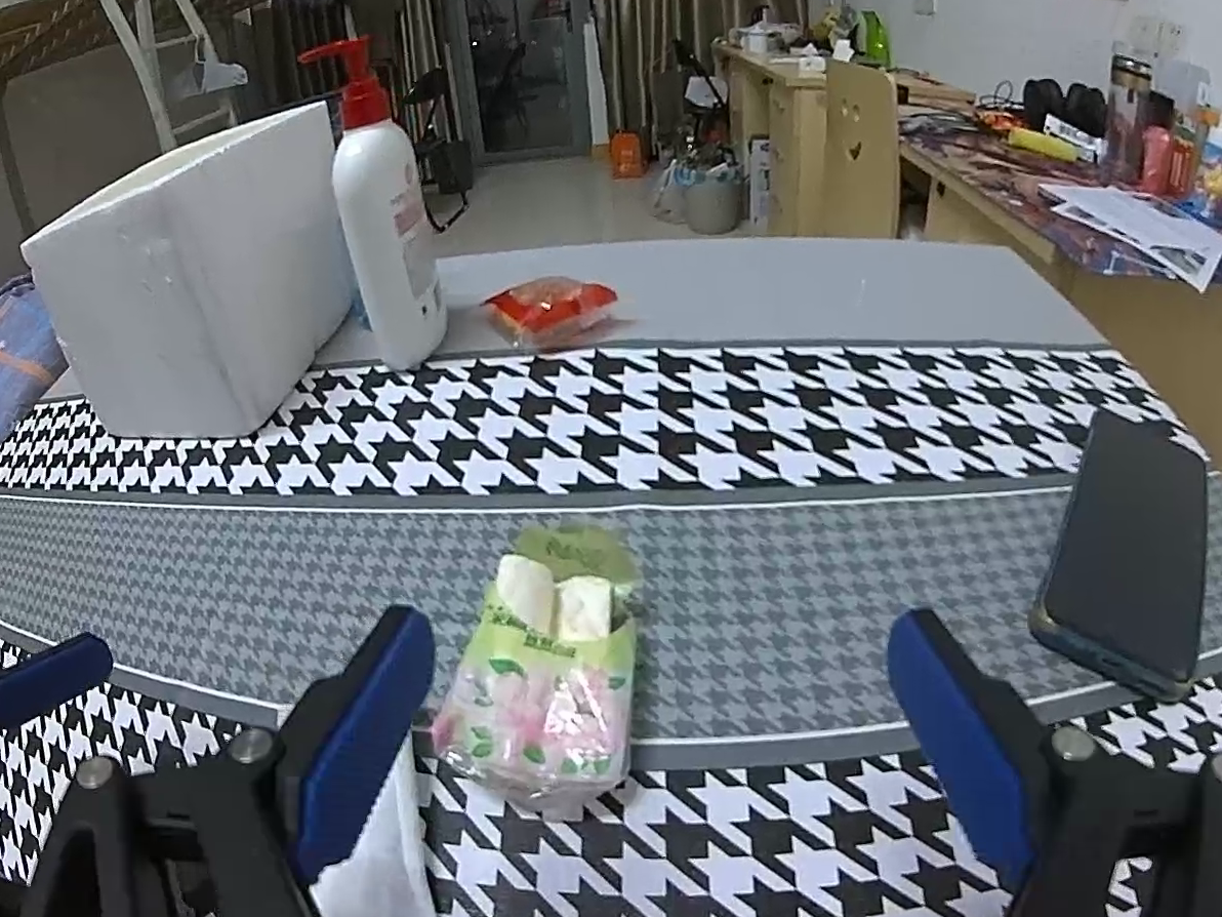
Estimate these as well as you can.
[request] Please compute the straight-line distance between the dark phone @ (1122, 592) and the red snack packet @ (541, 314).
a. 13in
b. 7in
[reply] a
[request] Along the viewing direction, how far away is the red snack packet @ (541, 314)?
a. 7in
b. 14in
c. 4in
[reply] b
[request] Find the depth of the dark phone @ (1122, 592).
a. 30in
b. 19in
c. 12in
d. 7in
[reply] d
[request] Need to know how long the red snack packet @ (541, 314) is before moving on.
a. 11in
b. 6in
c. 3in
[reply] c
